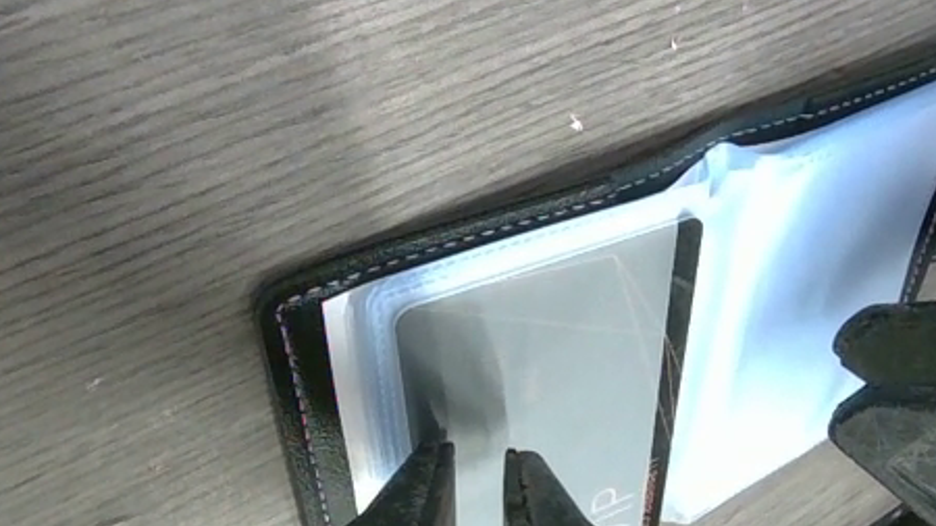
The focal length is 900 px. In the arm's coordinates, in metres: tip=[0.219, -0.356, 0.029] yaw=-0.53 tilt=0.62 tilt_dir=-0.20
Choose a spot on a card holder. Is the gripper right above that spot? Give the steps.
Card holder: pixel (595, 325)
Going straight down, the gripper lands at: (445, 429)
Offset right in the picture ≈ 0.031 m
Offset up in the picture ≈ 0.011 m
Picture right, in the arm's axes = (cos(yaw), sin(yaw)) = (cos(-0.53), sin(-0.53)) = (0.863, -0.506)
Picture up, in the arm's axes = (-sin(yaw), cos(yaw)) = (0.506, 0.863)
Move = offset right · picture right + offset up · picture up = 0.031 · (0.863, -0.506) + 0.011 · (0.506, 0.863) = (0.032, -0.006) m
New position = tip + move = (0.219, -0.356) + (0.032, -0.006) = (0.251, -0.362) m
Length of the move = √(0.032² + (-0.006)²) = 0.033 m
Lined up (within 0.02 m)? 0.033 ≥ 0.02, so no
